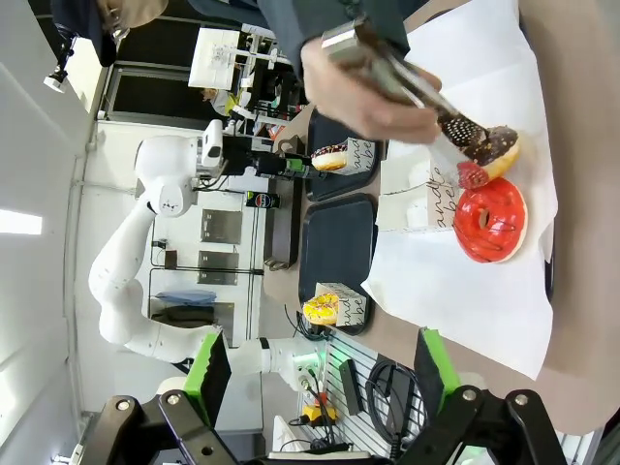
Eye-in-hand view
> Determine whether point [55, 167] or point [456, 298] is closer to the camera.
Point [456, 298]
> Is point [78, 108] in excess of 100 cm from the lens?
Yep
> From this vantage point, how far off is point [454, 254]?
About 40.0 cm
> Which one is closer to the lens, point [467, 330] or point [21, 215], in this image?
Point [467, 330]
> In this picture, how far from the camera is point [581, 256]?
About 24.7 cm
